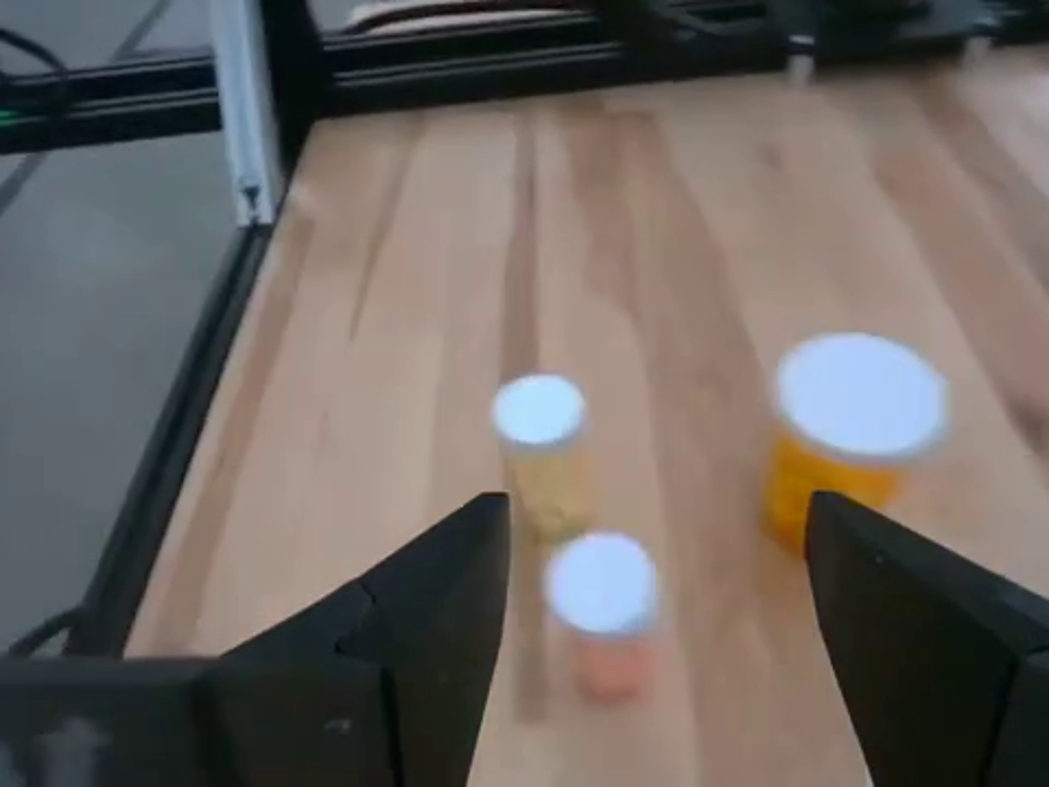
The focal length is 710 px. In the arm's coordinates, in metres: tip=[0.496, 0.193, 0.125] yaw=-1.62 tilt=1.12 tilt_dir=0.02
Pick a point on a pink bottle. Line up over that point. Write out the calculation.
Pink bottle: pixel (602, 613)
Going straight down, the gripper lands at: (672, 760)
Offset right in the picture ~ -0.014 m
Offset up in the picture ~ 0.015 m
Picture right, in the arm's axes = (cos(yaw), sin(yaw)) = (cos(-1.62), sin(-1.62)) = (-0.049, -0.999)
Picture up, in the arm's axes = (-sin(yaw), cos(yaw)) = (0.999, -0.049)
Move = offset right * picture right + offset up * picture up = -0.014 * (-0.049, -0.999) + 0.015 * (0.999, -0.049) = (0.016, 0.013) m
New position = tip + move = (0.496, 0.193) + (0.016, 0.013) = (0.512, 0.206) m
Length of the move = sqrt(0.016**2 + 0.013**2) = 0.021 m
Lined up before the move (within 0.02 m)? 0.021 >= 0.02, so no
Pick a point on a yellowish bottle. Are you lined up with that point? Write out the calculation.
Yellowish bottle: pixel (538, 447)
Going straight down, the gripper lands at: (672, 760)
Offset right in the picture ~ -0.030 m
Offset up in the picture ~ 0.067 m
Picture right, in the arm's axes = (cos(yaw), sin(yaw)) = (cos(-1.62), sin(-1.62)) = (-0.049, -0.999)
Picture up, in the arm's axes = (-sin(yaw), cos(yaw)) = (0.999, -0.049)
Move = offset right * picture right + offset up * picture up = -0.030 * (-0.049, -0.999) + 0.067 * (0.999, -0.049) = (0.068, 0.027) m
New position = tip + move = (0.496, 0.193) + (0.068, 0.027) = (0.564, 0.220) m
Length of the move = sqrt(0.068**2 + 0.027**2) = 0.073 m
Lined up (within 0.02 m)? 0.073 >= 0.02, so no
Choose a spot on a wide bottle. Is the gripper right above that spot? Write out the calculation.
Wide bottle: pixel (851, 447)
Going straight down, the gripper lands at: (672, 760)
Offset right in the picture ~ 0.053 m
Offset up in the picture ~ 0.056 m
Picture right, in the arm's axes = (cos(yaw), sin(yaw)) = (cos(-1.62), sin(-1.62)) = (-0.049, -0.999)
Picture up, in the arm's axes = (-sin(yaw), cos(yaw)) = (0.999, -0.049)
Move = offset right * picture right + offset up * picture up = 0.053 * (-0.049, -0.999) + 0.056 * (0.999, -0.049) = (0.053, -0.056) m
New position = tip + move = (0.496, 0.193) + (0.053, -0.056) = (0.549, 0.137) m
Length of the move = sqrt(0.053**2 + (-0.056)**2) = 0.077 m
Lined up (within 0.02 m)? 0.077 >= 0.02, so no
